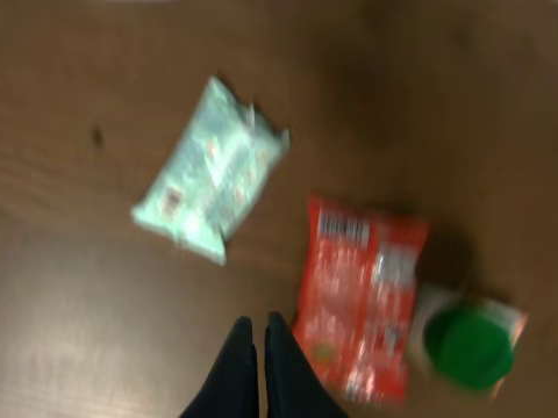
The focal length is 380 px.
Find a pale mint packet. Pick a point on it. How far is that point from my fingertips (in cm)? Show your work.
Where the fingertips would meet: at (250, 346), depth ≈ 9.5 cm
Pale mint packet: at (193, 208), depth ≈ 33.9 cm
Forward = object depth − fingertip depth = 33.9 − 9.5 = 24.4 cm
Right of the fingertips ≈ -5.1 cm
Down from the fingertips ≈ -3.4 cm
Distance = √(forward² + right² + down²) = √(24.4² + (-5.1)² + (-3.4)²) = 25.2 cm
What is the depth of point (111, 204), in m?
0.329
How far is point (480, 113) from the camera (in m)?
0.384
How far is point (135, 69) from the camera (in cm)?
32.8
